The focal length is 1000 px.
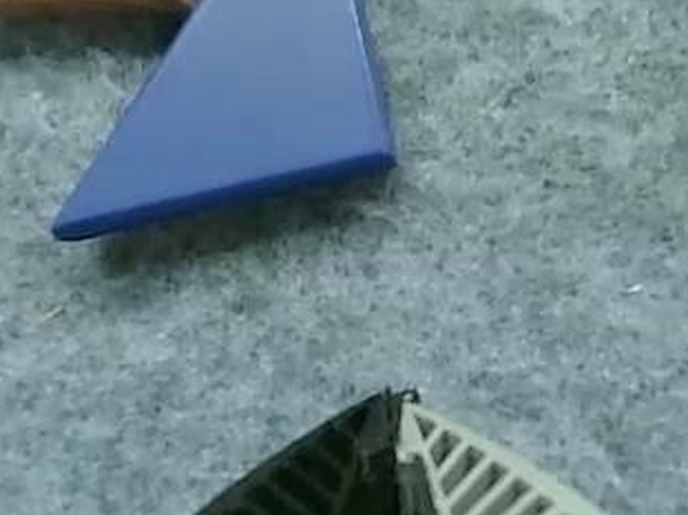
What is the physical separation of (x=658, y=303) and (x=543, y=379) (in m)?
0.019

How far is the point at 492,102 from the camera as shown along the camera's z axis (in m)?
0.138

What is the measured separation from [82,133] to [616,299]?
0.263 feet

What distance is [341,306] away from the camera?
0.460 feet

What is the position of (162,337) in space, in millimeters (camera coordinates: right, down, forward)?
(-26, 11, 145)

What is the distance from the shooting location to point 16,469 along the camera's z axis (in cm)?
14.8

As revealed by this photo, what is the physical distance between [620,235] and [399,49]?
41 millimetres

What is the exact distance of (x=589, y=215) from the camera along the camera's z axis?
5.28 inches

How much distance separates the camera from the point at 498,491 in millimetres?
105

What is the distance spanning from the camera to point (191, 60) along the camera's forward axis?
138 mm

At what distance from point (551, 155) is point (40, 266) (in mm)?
75

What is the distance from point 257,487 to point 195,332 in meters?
0.039

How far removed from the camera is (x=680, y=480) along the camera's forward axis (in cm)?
12.8

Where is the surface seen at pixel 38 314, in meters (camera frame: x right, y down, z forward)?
(-0.044, 0.008, 0.150)

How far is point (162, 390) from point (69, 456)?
0.016 meters

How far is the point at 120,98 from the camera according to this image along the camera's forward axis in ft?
0.493

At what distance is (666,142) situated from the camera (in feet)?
0.435

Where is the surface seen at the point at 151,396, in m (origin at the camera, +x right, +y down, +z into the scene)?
(-0.027, 0.020, 0.145)
